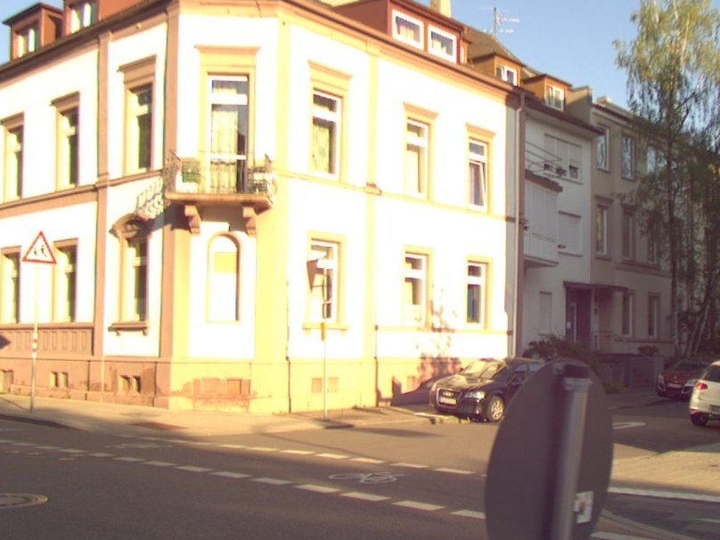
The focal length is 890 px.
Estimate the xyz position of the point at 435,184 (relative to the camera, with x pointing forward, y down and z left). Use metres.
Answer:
(25.23, -2.34, -2.17)

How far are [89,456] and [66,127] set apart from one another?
49.2ft

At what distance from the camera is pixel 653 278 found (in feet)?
137

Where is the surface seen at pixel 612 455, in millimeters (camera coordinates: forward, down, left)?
(13795, 2874, -4020)

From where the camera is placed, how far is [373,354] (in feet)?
75.5

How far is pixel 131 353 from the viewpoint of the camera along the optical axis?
21751 mm

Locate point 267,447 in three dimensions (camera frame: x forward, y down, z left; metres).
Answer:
(14.30, 2.77, 1.46)

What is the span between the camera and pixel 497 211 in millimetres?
27256

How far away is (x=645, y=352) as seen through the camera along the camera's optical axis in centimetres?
3726

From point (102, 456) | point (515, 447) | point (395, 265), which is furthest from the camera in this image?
point (395, 265)

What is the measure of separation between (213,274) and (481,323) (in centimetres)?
932

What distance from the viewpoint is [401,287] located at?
23.9 meters

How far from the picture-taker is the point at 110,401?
72.6 feet

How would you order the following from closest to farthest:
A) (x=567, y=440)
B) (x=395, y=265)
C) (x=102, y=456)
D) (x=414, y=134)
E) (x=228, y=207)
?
(x=102, y=456)
(x=567, y=440)
(x=228, y=207)
(x=395, y=265)
(x=414, y=134)

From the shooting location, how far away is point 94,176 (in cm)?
2359

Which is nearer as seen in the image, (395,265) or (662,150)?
(395,265)

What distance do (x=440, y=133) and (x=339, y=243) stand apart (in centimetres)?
527

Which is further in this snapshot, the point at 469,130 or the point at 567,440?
the point at 469,130

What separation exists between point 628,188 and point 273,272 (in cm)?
2456

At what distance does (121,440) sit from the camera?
50.6 ft

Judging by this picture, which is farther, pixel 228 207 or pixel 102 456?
pixel 228 207

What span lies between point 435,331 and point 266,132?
7504mm

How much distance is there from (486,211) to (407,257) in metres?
3.77
